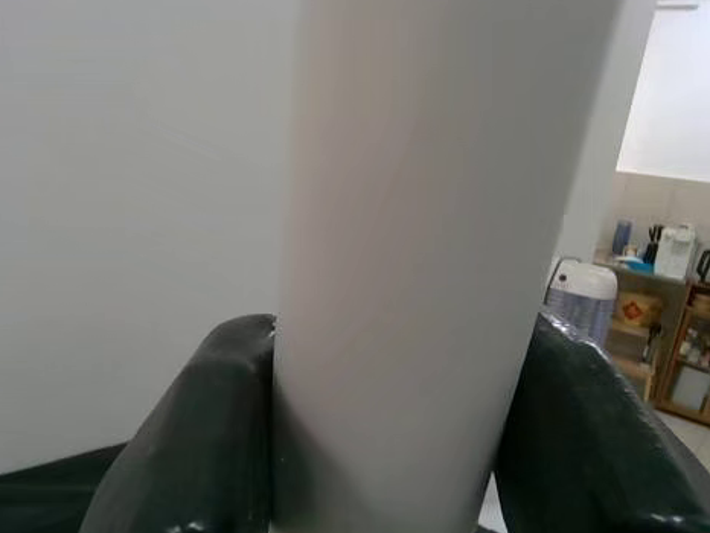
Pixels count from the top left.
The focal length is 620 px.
Any white table leg in view?
=> yes
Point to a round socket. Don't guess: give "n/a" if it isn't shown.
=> n/a
